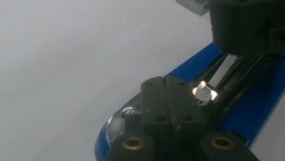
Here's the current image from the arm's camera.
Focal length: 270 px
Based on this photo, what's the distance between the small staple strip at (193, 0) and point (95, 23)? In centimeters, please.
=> approx. 7.7 cm
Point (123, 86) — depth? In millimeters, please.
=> approx. 157 mm
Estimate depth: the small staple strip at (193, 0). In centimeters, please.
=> approx. 21.0 cm
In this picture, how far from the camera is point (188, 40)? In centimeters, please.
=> approx. 19.0 cm
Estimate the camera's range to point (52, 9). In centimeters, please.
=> approx. 19.5 cm
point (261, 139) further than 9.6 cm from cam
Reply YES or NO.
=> YES
